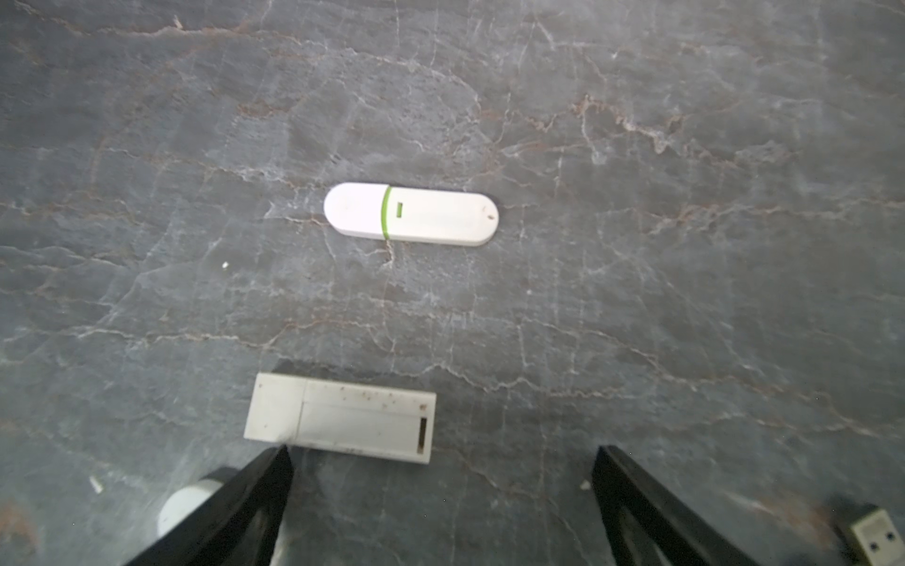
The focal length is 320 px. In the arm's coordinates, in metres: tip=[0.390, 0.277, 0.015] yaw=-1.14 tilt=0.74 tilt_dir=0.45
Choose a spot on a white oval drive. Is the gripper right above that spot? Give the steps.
White oval drive: at (375, 211)
Going straight down, the gripper lands at: (445, 459)
Offset right in the picture ≈ -0.025 m
Offset up in the picture ≈ 0.074 m
Picture right, in the arm's axes = (cos(yaw), sin(yaw)) = (cos(-1.14), sin(-1.14)) = (0.418, -0.909)
Picture up, in the arm's axes = (-sin(yaw), cos(yaw)) = (0.909, 0.418)
Move = offset right · picture right + offset up · picture up = -0.025 · (0.418, -0.909) + 0.074 · (0.909, 0.418) = (0.057, 0.054) m
Target = tip + move = (0.390, 0.277) + (0.057, 0.054) = (0.447, 0.331) m
Distance to move = √(0.057² + 0.054²) = 0.079 m
Lined up (within 0.02 m)? 0.079 ≥ 0.02, so no
